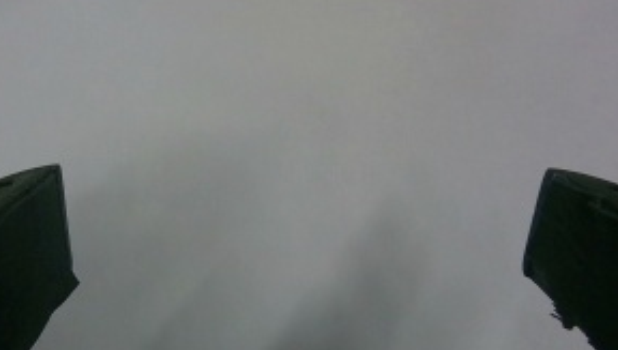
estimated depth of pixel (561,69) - 22.4cm
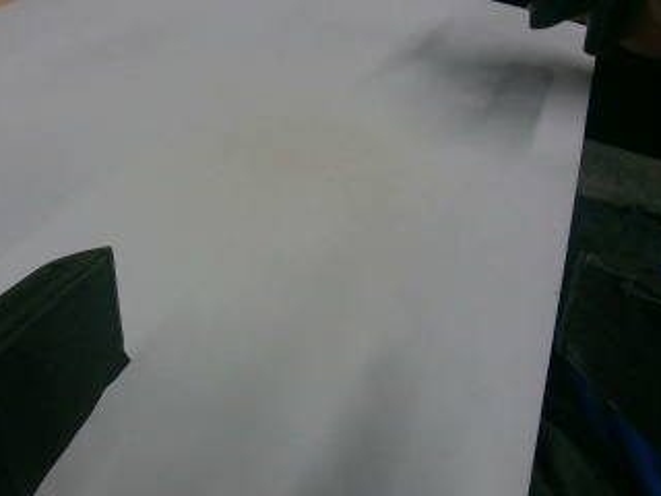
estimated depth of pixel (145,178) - 25.6cm
